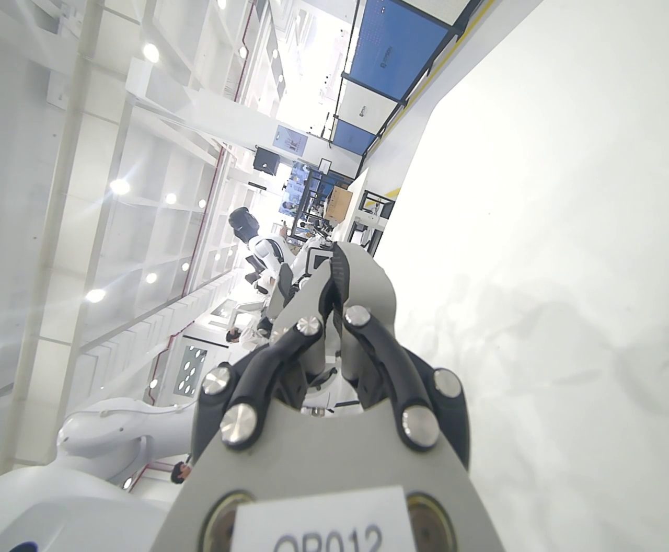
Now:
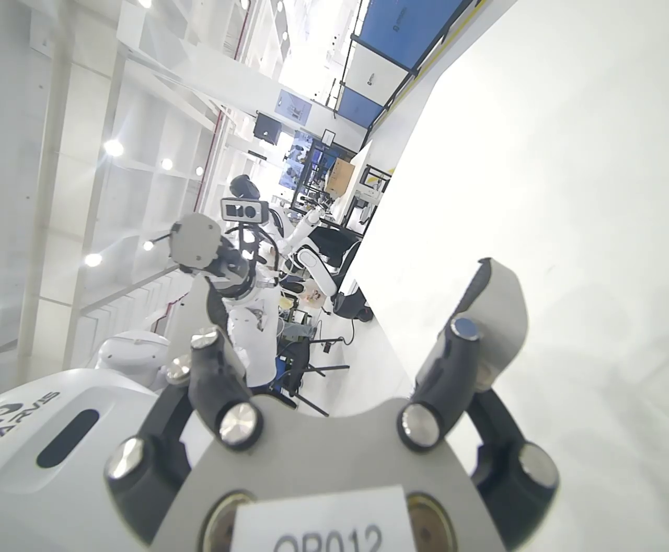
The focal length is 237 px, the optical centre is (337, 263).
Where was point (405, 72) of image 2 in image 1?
[395, 103]
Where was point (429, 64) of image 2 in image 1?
[417, 95]
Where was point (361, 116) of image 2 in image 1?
[355, 144]
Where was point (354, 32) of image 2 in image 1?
[344, 71]
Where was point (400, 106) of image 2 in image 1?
[392, 134]
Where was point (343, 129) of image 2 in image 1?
[339, 158]
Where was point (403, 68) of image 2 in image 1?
[392, 99]
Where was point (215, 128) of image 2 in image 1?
[217, 163]
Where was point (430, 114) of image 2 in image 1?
[427, 143]
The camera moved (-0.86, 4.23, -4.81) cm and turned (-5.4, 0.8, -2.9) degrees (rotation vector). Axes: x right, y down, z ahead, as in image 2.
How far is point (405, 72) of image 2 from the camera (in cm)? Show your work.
Same point in image 1: (395, 103)
Lens distortion: small
Corrected for the turn = (395, 103) rotated by (5.4, -0.8, 2.9) degrees = (405, 72)
Shift in x = 405 - 405 = 0 px, too small to triangulate
Estimated depth ≈ 326.7 cm
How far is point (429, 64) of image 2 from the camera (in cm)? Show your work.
Same point in image 1: (417, 95)
Lens distortion: small
Corrected for the turn = (417, 95) rotated by (5.4, -0.8, 2.9) degrees = (429, 65)
Shift in y = 65 - 64 = 1 px, too small to triangulate
Estimated depth ≈ 284.6 cm
